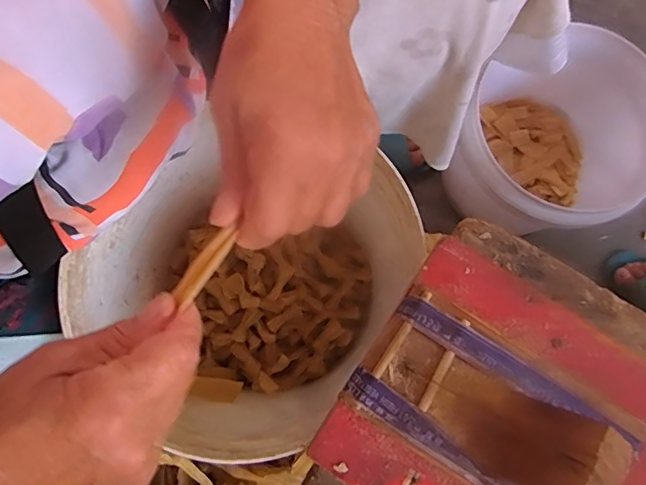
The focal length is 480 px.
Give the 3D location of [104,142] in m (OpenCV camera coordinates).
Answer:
(-0.151, -0.069, 0.333)

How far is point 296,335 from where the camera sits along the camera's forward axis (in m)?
0.632

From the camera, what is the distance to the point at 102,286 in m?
0.464

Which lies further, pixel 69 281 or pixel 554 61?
pixel 554 61

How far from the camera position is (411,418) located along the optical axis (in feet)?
0.913

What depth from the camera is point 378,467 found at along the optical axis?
0.297 m

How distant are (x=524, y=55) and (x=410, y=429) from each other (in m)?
0.397

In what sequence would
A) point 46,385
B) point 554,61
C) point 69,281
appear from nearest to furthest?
point 46,385, point 69,281, point 554,61

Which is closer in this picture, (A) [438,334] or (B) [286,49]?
(B) [286,49]

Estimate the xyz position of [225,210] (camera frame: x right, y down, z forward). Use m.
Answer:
(-0.048, -0.016, 0.236)

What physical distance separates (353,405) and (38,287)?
11.58 inches

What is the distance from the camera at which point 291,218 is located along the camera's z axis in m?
0.238

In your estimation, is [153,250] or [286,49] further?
[153,250]

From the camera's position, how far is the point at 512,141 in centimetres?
76.7

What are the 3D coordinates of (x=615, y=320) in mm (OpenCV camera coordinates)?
(197, 52, 324)

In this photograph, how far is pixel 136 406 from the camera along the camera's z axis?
0.199 metres

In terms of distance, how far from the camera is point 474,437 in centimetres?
28.4

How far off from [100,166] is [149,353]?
180 millimetres

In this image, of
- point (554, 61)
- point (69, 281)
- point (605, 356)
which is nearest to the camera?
point (605, 356)

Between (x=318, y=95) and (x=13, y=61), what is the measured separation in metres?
0.154

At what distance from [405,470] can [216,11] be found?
1.214 feet

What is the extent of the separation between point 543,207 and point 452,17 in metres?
0.270

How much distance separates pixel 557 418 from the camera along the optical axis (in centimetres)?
24.3
